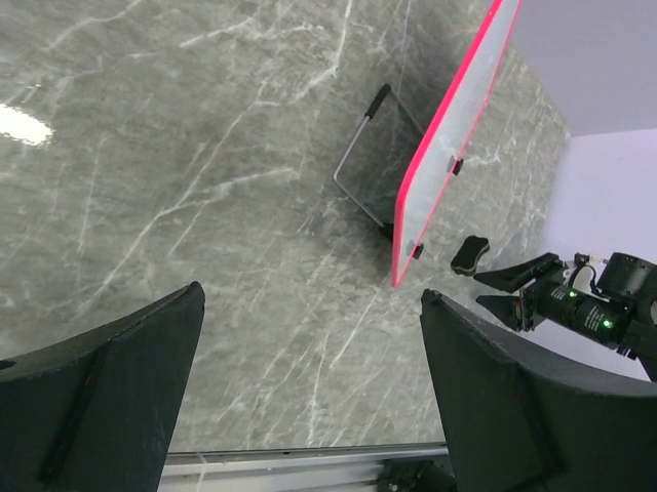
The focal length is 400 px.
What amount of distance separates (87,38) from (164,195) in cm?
13.2

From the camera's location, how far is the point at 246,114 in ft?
1.309

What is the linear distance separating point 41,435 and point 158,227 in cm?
31.3

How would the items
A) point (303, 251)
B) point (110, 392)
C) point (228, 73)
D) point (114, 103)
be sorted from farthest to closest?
point (303, 251), point (228, 73), point (114, 103), point (110, 392)

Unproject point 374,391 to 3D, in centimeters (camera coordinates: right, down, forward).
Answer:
(6.7, 20.2, 56.9)

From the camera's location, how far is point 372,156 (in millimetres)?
513

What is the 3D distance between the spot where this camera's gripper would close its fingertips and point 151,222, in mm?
257

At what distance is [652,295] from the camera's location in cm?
48.2

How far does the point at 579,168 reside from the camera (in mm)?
890

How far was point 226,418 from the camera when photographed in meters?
0.424

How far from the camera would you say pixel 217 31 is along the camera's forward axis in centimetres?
37.1

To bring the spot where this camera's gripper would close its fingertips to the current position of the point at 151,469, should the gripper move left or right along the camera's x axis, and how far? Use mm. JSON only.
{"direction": "left", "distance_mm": 42}

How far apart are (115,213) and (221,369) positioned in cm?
18.6

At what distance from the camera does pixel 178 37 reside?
0.350 meters

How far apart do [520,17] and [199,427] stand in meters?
0.753

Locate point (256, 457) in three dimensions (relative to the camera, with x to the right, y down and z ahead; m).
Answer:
(-0.080, 0.238, 0.453)

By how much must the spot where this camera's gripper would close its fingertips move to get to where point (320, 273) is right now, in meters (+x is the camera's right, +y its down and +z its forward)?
(-0.001, 0.012, 0.332)

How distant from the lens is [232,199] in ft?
1.311

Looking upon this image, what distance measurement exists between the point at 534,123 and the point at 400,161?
0.403m

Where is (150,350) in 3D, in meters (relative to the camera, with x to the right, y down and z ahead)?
(-0.047, 0.027, 0.106)

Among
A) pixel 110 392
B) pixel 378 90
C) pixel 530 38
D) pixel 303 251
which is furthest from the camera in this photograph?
pixel 530 38

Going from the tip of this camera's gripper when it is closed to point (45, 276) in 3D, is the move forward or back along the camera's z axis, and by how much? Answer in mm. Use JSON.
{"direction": "forward", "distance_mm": 160}

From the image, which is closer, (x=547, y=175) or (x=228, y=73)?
(x=228, y=73)

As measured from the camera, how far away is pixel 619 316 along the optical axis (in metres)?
0.499

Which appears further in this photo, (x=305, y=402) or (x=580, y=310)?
(x=580, y=310)

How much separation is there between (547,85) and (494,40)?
0.511 meters

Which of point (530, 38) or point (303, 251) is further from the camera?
point (530, 38)
